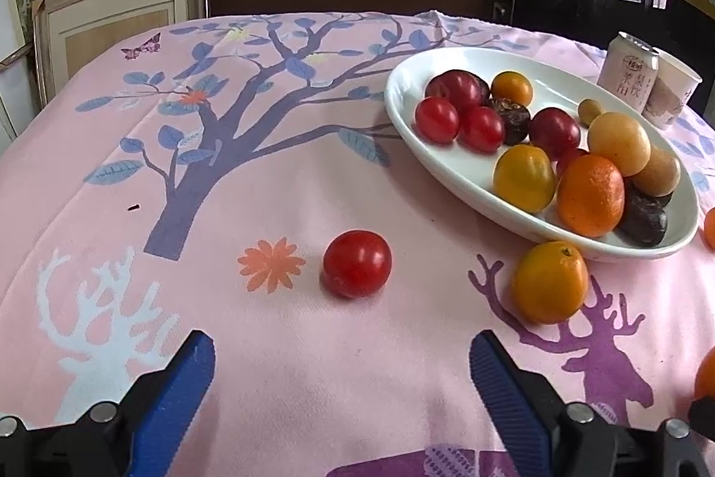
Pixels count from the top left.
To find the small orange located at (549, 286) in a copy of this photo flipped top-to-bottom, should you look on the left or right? right
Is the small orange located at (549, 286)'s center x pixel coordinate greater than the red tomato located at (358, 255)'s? yes
